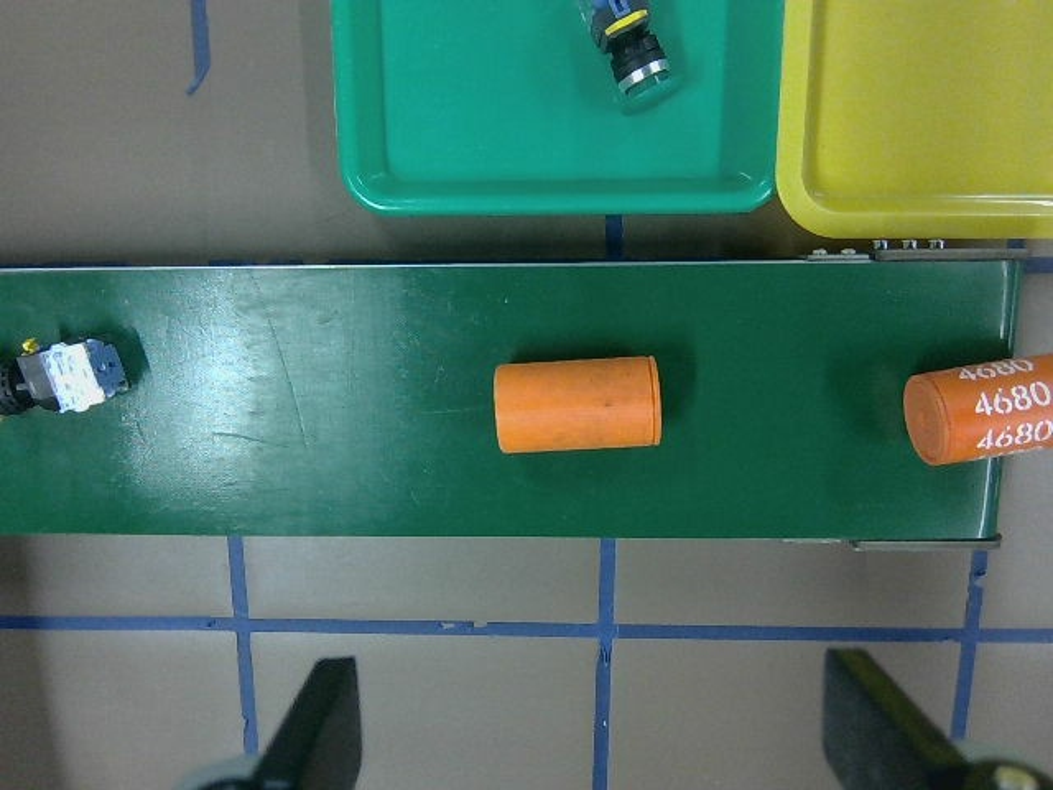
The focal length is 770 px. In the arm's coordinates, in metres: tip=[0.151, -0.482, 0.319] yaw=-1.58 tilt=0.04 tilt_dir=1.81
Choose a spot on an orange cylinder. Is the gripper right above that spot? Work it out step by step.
Orange cylinder: pixel (583, 404)
Where the gripper would land: (574, 452)
Offset right in the image ≈ 0.005 m
Offset up in the image ≈ 0.026 m
Image right, in the arm's axes = (cos(yaw), sin(yaw)) = (cos(-1.58), sin(-1.58)) = (-0.009, -1.000)
Image up, in the arm's axes = (-sin(yaw), cos(yaw)) = (1.000, -0.009)
Move = offset right · image right + offset up · image up = 0.005 · (-0.009, -1.000) + 0.026 · (1.000, -0.009) = (0.026, -0.005) m
New position = tip + move = (0.151, -0.482) + (0.026, -0.005) = (0.177, -0.487) m
Distance to move = √(0.026² + (-0.005)²) = 0.026 m
Lined up (within 0.02 m)? 0.026 ≥ 0.02, so no
